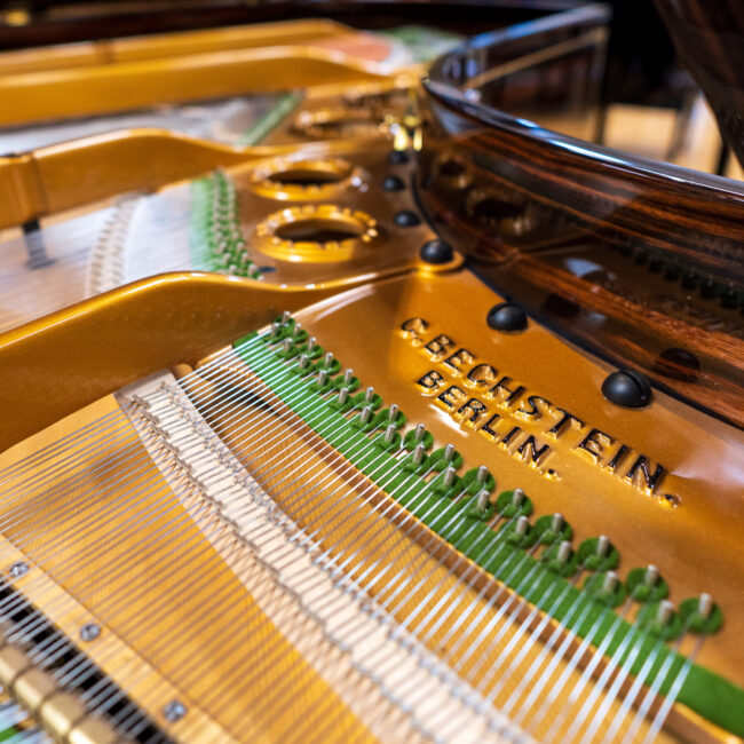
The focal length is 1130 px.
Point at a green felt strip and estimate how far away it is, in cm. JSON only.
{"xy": [218, 228], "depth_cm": 76.0}
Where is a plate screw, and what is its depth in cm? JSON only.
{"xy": [627, 389], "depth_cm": 57.0}
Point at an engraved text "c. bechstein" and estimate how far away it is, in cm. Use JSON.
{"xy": [520, 406], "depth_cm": 57.6}
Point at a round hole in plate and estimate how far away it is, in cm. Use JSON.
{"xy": [319, 230], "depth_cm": 78.2}
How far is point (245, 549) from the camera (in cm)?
52.3
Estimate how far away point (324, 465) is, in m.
0.561
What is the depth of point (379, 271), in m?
0.676
